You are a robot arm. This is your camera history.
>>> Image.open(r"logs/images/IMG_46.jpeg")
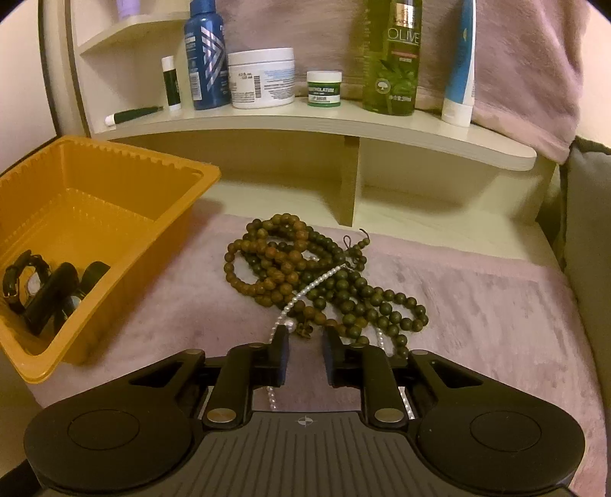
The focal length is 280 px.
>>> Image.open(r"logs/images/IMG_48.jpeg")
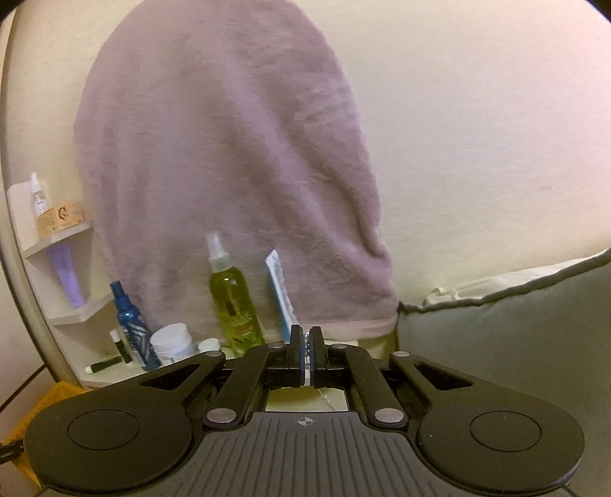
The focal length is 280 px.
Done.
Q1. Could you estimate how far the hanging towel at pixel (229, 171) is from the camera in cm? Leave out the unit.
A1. 33.2

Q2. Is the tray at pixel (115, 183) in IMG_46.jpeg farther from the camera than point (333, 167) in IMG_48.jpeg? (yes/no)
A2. No

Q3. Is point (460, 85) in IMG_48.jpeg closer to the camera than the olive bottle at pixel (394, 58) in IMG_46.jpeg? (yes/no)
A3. No

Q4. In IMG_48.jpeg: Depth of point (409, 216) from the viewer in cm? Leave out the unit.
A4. 38.0

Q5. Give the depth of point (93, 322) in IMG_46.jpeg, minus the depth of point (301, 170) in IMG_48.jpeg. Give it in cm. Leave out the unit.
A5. -18.3

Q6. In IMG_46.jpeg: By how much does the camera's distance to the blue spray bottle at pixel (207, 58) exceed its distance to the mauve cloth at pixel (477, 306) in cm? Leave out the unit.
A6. 3.6

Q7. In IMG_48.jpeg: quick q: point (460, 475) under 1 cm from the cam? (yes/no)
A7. No

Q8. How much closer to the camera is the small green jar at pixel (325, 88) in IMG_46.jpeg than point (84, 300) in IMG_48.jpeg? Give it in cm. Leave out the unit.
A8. 16.4

